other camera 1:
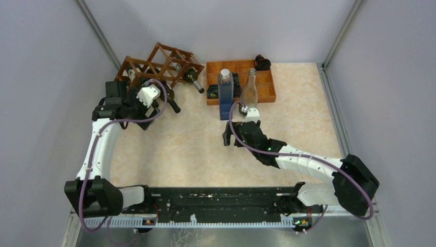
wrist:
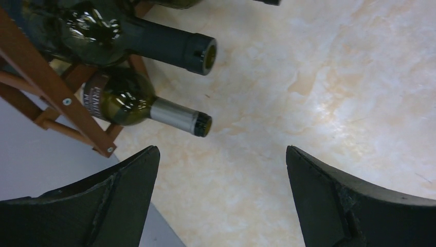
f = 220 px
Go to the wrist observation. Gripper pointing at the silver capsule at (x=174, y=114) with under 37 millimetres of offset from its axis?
No
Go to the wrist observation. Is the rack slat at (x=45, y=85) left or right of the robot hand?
Left
